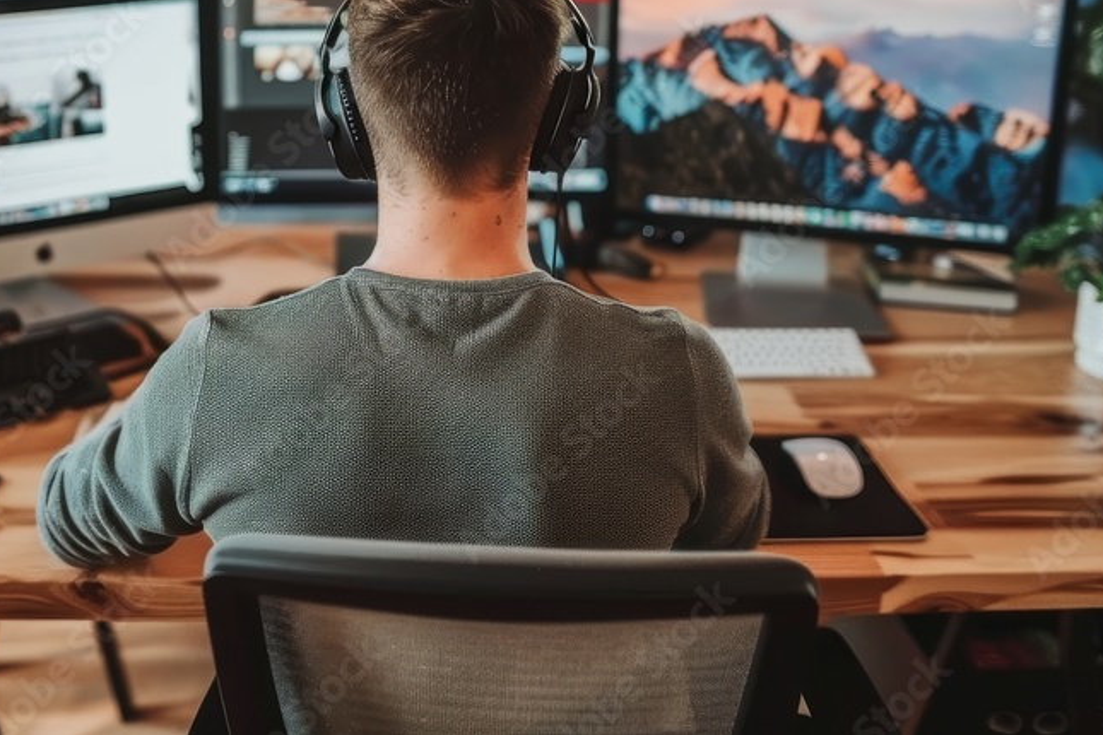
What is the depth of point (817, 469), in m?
1.492
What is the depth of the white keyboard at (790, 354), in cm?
184.5
